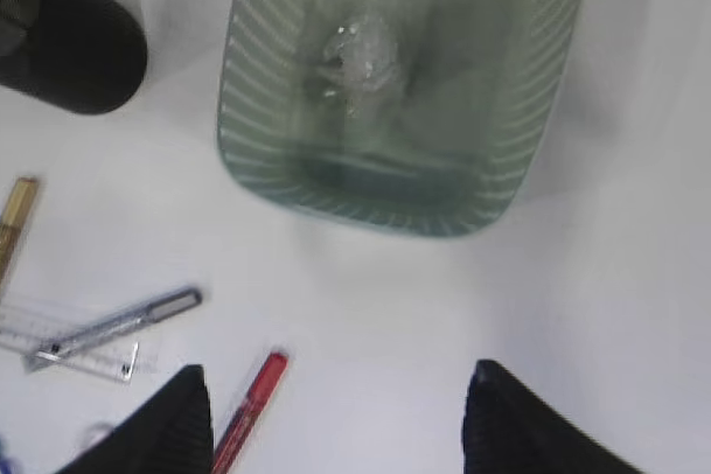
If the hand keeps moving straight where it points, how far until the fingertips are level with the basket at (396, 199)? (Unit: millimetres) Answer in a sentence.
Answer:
The remaining forward travel before the fingers are even with the basket at (396, 199) is 237 millimetres.
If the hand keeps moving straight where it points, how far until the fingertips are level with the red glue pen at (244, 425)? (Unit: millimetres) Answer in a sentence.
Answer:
The remaining forward travel before the fingers are even with the red glue pen at (244, 425) is 187 millimetres.
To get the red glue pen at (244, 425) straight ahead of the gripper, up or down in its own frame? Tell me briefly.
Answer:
The gripper should go down.
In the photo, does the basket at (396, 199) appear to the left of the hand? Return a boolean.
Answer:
false
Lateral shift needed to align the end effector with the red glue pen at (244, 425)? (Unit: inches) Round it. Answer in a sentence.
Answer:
The arm's lateral step to align the jaws with the red glue pen at (244, 425) is 2 inches to the left.
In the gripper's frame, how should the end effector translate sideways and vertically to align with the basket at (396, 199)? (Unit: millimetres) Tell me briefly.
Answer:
Move 43 millimetres to the right and 40 millimetres down.
